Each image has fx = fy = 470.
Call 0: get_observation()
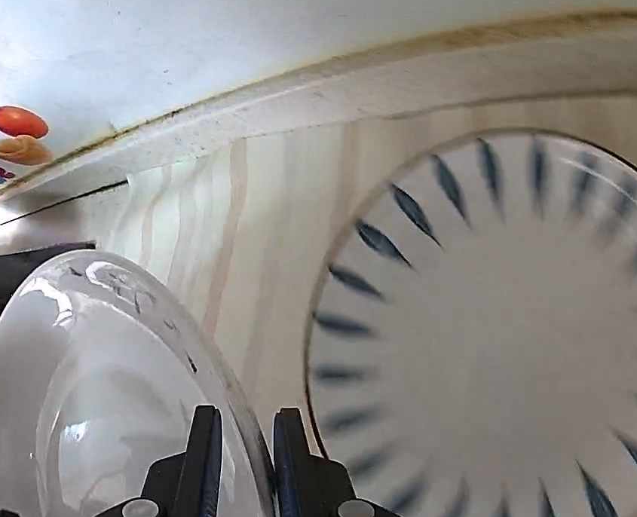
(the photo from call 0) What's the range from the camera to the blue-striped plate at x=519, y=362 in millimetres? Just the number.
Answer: 183
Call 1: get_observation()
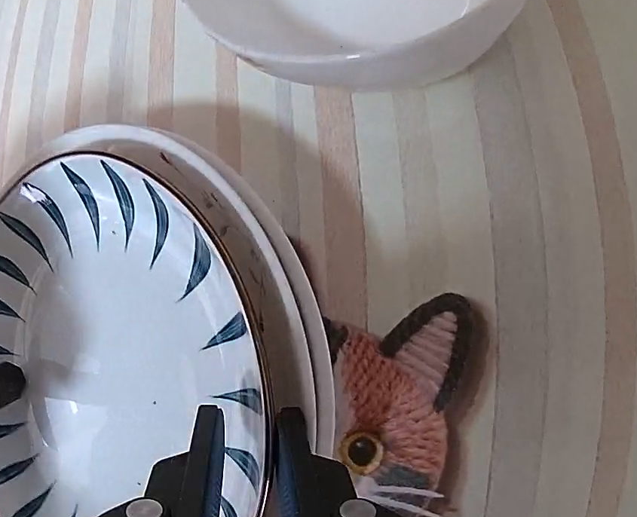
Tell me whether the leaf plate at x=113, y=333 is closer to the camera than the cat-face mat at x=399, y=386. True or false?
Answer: false
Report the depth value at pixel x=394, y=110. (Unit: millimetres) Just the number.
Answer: 149
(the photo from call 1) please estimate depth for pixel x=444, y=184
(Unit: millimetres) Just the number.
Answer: 142
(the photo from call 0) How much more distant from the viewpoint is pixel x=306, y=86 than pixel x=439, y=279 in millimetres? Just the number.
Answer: 32
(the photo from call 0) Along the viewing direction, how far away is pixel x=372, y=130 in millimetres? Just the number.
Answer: 260
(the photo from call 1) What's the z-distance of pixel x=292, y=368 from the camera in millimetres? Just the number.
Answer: 117
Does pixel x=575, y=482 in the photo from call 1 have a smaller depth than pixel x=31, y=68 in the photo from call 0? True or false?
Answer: true
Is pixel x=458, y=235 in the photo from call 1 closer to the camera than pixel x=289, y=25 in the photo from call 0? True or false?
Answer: true
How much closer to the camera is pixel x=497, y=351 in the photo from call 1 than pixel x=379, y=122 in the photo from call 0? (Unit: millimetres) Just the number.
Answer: 126
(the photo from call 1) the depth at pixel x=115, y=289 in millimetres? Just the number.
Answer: 163
